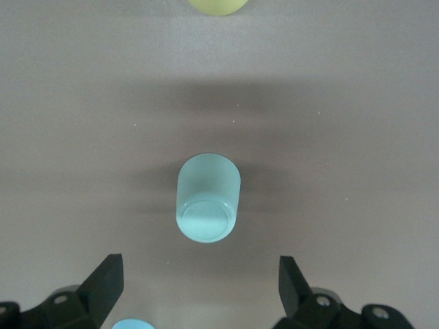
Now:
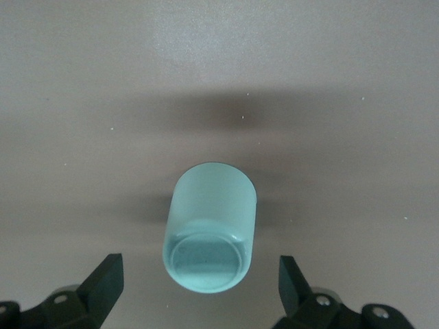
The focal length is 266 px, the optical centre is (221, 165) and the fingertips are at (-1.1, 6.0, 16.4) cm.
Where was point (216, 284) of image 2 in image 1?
[211, 235]
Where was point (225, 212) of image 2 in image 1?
[219, 188]
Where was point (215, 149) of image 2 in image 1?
[212, 142]
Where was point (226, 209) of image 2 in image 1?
[219, 186]
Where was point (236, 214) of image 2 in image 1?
[226, 190]
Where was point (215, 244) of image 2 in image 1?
[212, 208]
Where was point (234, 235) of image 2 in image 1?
[225, 203]
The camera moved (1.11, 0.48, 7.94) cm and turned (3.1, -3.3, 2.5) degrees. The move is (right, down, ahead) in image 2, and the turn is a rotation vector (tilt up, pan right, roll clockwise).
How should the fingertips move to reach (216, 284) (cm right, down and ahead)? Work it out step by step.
Match in image 1: (211, 235)
Lens distortion: small
Corrected for the turn = (211, 235) rotated by (-3.1, 3.3, -2.5) degrees = (230, 251)
Shift in y = 251 - 284 = -33 px
Pixels from centre = 251 - 165 = 86 px
Depth = (focal length * move down - pixels from centre * move ahead) / shift = (266 * 0.48 - 86 * 7.94) / (-33) = (127.68 - 682.84) / (-33) = -555.16 / (-33) = 16.8 cm
Right of the camera = (x - centre x) * depth / focal length = (216 - 221) * 16.8 / 266 = -0.3 cm
Down from the camera = (y - centre y) * depth / focal length = (284 - 165) * 16.8 / 266 = 7.5 cm
Offset = (right, down, depth) - fingertips = (-0.3, 7.5, 16.8) - (-1.1, 6.0, 16.4) = (0.8, 1.5, 0.4) cm
Is that point where the fingertips would close? maybe
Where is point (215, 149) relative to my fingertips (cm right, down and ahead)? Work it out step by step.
Match in image 1: (212, 142)
Lens distortion: small, but the shift is too small to rely on once the turn is undone
Estimated depth ≈ 22.5 cm
Right of the camera = (x - centre x) * depth / focal length = (215 - 221) * 22.5 / 266 = -0.5 cm
Down from the camera = (y - centre y) * depth / focal length = (149 - 165) * 22.5 / 266 = -1.4 cm
Offset = (right, down, depth) - fingertips = (-0.5, -1.4, 22.5) - (-1.1, 6.0, 16.4) = (0.6, -7.4, 6.1) cm
Is that point where the fingertips would close? no
